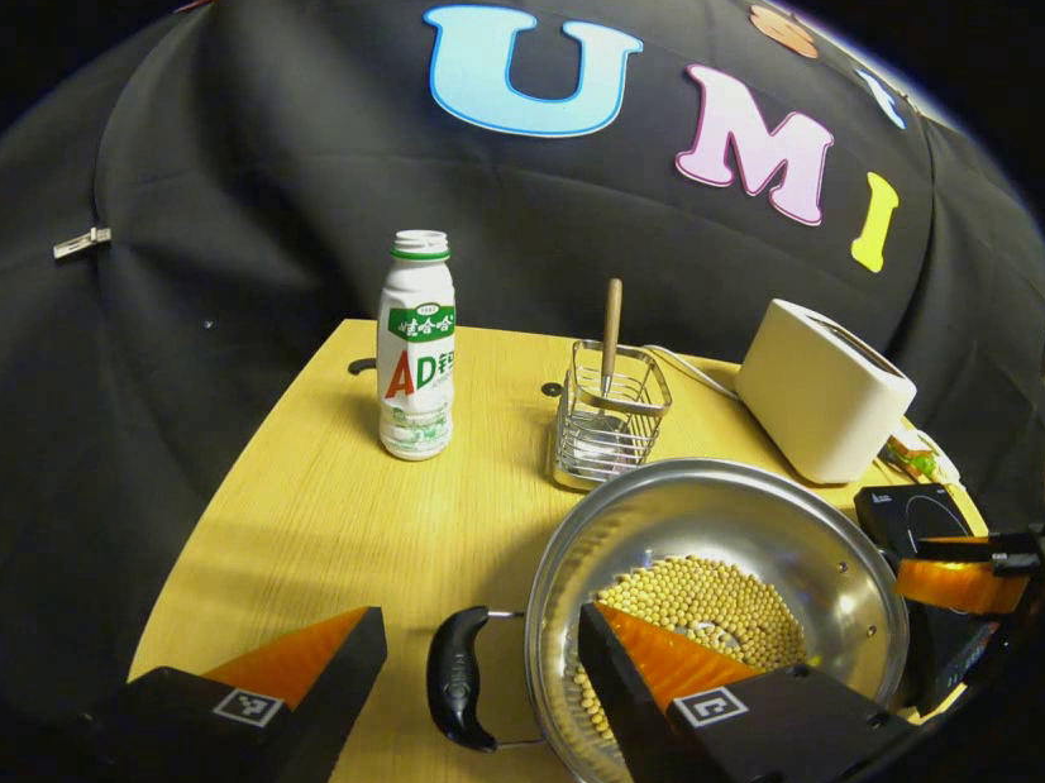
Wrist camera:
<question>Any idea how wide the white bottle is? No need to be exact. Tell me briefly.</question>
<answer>Width-wise, the white bottle comes in at 5 centimetres.</answer>
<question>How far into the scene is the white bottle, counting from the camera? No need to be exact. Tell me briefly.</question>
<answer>From the lens, the white bottle is about 26 centimetres away.</answer>
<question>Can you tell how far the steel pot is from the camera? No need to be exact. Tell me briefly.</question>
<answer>The distance between the lens and the steel pot is 26 centimetres.</answer>
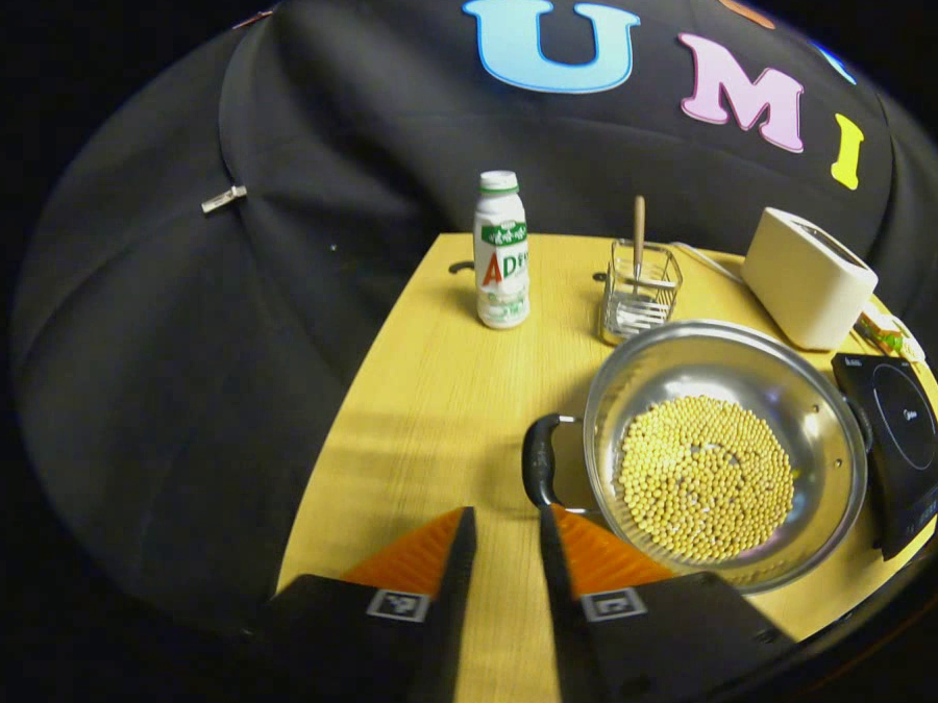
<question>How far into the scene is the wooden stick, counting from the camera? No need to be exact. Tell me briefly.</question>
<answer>From the lens, the wooden stick is about 36 centimetres away.</answer>
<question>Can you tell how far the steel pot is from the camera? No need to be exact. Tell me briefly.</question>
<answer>The distance between the lens and the steel pot is 31 centimetres.</answer>
